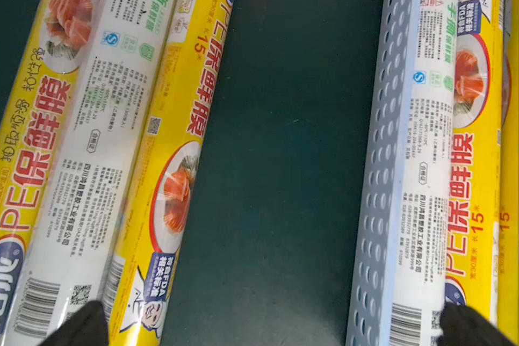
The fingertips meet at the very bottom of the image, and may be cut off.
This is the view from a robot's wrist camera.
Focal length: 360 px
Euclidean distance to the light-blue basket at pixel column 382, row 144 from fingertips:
15.9 centimeters
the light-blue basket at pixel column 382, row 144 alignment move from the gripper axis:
6.7 centimeters right, 3.0 centimeters down
